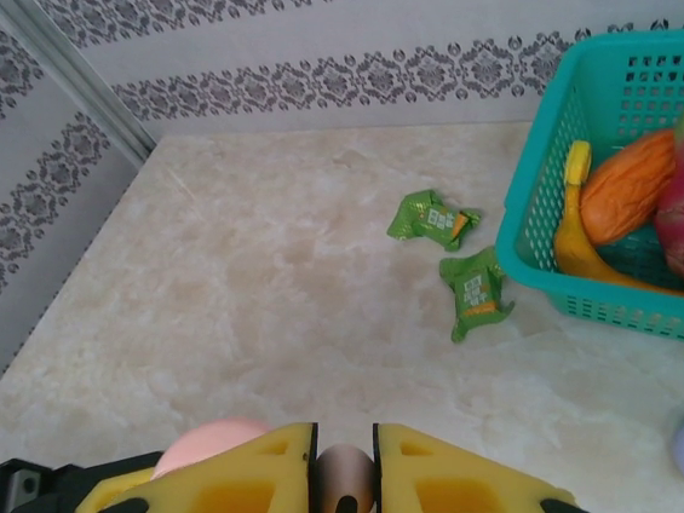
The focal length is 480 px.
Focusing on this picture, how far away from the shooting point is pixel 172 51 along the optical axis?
2.056ft

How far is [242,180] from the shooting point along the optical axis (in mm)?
652

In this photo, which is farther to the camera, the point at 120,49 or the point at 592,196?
the point at 120,49

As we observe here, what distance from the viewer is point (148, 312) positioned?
22.48 inches

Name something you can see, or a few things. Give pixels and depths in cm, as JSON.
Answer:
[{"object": "fruit basket", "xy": [609, 301], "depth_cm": 28.6}]

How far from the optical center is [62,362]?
1.882 feet

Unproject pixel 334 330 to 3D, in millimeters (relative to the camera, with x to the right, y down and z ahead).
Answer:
(-7, 73, 466)

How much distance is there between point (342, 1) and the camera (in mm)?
491

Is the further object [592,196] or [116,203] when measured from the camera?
[116,203]

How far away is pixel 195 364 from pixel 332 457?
452 millimetres

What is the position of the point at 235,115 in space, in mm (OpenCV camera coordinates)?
(-153, -203, 690)

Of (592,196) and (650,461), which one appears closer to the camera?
(650,461)

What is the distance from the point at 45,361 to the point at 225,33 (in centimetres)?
45.9

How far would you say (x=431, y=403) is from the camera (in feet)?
1.292

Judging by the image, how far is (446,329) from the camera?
42.7cm

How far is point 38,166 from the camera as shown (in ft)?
2.213

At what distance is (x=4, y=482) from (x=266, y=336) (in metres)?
0.309

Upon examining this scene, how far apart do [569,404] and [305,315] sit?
25.4 centimetres
